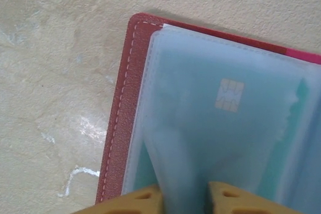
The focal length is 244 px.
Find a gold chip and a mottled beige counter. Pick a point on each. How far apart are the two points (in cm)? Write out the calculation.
Gold chip: pixel (231, 94), depth: about 9.2 cm
Mottled beige counter: pixel (51, 52), depth: about 10.2 cm
Gap across the image: about 7.6 cm
Depth gap = 10.2 - 9.2 = 1.0 cm
Total distance = sqrt(gap across the image^2 + depth gap^2) = sqrt(7.6^2 + 1.0^2) = 7.7 cm
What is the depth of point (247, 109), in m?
0.09
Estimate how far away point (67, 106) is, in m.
0.10
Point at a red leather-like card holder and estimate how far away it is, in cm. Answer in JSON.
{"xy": [120, 113], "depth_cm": 10.0}
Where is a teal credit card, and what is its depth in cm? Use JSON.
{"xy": [248, 125], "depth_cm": 9.4}
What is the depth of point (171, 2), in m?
0.09
